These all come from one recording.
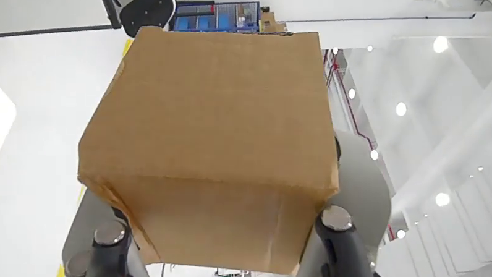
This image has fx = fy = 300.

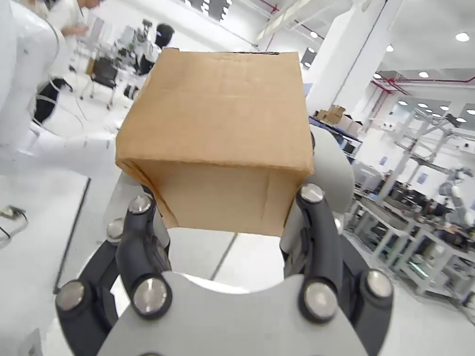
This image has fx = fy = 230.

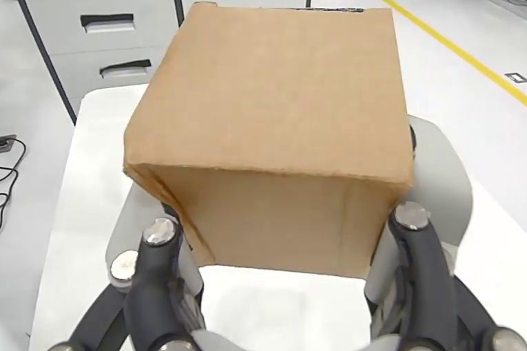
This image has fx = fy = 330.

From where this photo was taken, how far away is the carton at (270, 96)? Roughly 99mm
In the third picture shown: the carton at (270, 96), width Roughly 80mm
